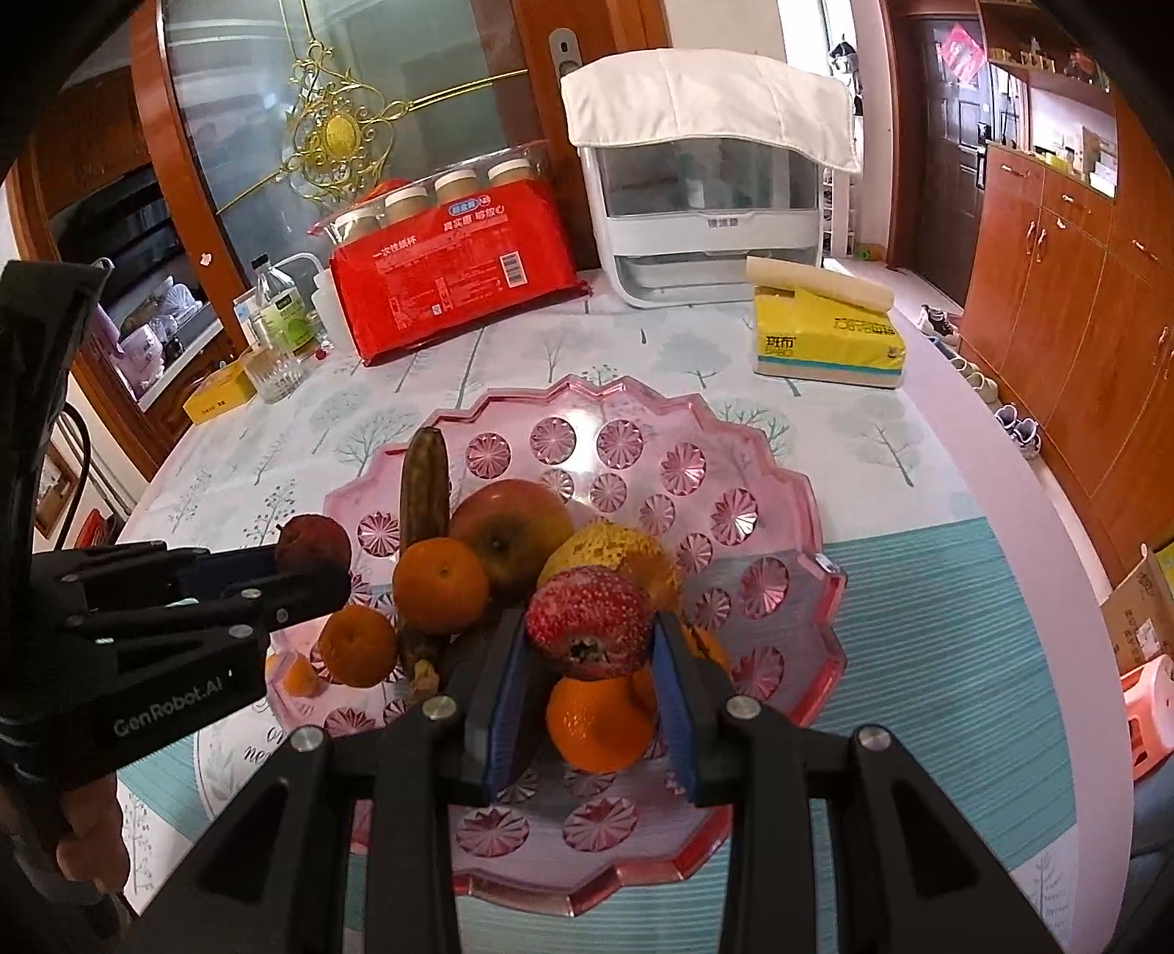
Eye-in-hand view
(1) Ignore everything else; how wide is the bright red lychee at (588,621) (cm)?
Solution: 3.1 centimetres
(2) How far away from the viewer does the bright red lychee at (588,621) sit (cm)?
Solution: 10.3 centimetres
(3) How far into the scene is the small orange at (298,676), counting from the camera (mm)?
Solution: 175 millimetres
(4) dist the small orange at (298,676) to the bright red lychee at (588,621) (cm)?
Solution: 17.0 centimetres
